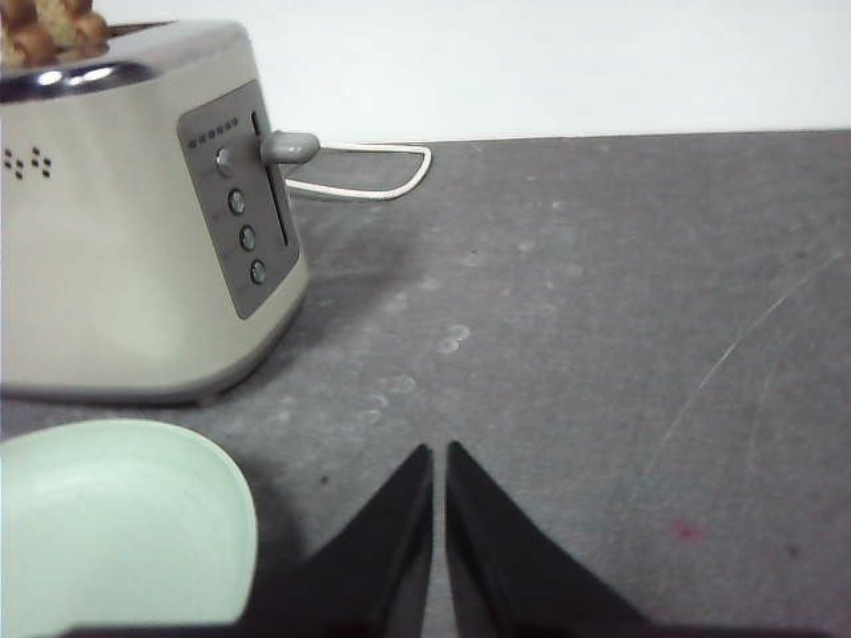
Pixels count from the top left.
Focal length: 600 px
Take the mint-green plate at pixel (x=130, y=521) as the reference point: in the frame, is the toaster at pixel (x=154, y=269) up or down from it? up
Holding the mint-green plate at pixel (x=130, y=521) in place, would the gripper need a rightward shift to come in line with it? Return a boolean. false
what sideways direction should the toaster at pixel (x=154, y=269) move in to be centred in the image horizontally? right
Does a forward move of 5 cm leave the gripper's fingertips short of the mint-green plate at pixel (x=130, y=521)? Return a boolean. true
